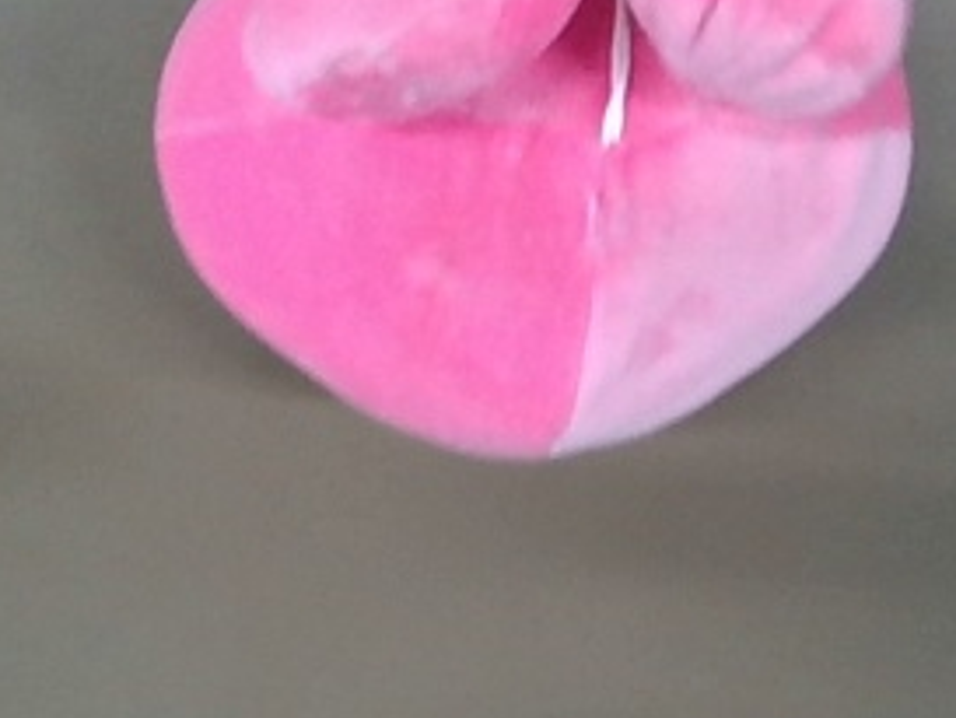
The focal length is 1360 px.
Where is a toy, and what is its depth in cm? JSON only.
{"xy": [530, 124], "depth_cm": 25.3}
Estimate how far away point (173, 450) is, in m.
0.431
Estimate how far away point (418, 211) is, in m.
0.271
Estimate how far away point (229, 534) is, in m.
0.439
